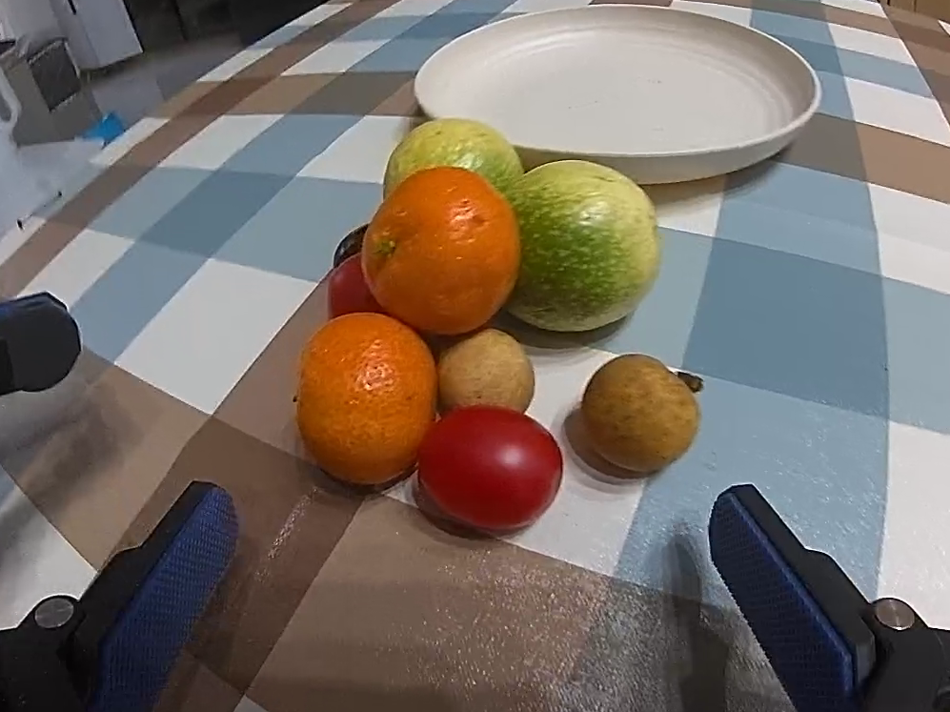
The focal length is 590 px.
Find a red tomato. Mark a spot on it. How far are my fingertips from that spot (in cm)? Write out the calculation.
Where the fingertips would meet: at (476, 491), depth: about 12.9 cm
Red tomato: at (489, 467), depth: about 12.1 cm
Ahead = object depth - fingertip depth = 12.1 - 12.9 = -0.8 cm
Right of the fingertips: about 0.3 cm
Down from the fingertips: about -0.8 cm
Total distance = sqrt(ahead^2 + right^2 + down^2) = sqrt((-0.8)^2 + 0.3^2 + (-0.8)^2) = 1.2 cm
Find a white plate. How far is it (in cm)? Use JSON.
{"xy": [653, 92], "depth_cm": 27.6}
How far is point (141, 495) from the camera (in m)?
0.158
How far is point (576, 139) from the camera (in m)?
0.253
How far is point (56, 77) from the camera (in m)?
1.342
